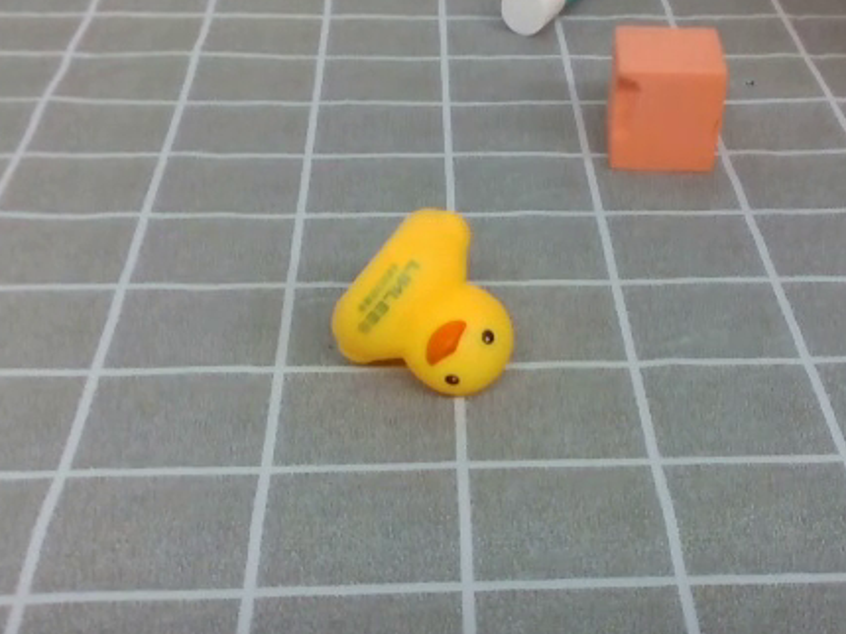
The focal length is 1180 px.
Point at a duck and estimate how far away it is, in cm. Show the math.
Position in the image: (412, 312)
Endpoints: (371, 261), (505, 368)
Size in the image = sqrt((505 - 371)**2 + (368 - 261)**2) = 171 px
Real size ~ 4.4 cm
Depth = focal length * real size / size in the image = 1180 * 4.4 / 171 = 30.4 cm
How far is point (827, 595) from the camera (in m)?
0.27
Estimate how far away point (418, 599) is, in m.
0.27
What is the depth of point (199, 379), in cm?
32.4
